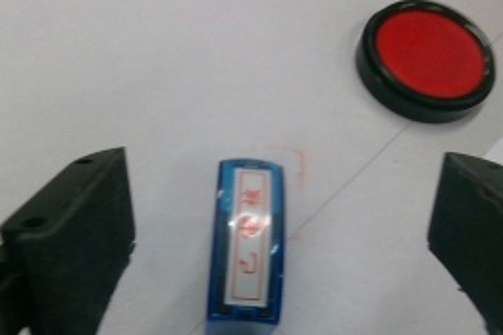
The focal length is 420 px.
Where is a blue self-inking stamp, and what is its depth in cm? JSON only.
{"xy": [243, 305], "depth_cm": 10.6}
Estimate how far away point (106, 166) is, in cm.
9.6
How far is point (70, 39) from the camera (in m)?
0.198
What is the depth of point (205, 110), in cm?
19.1
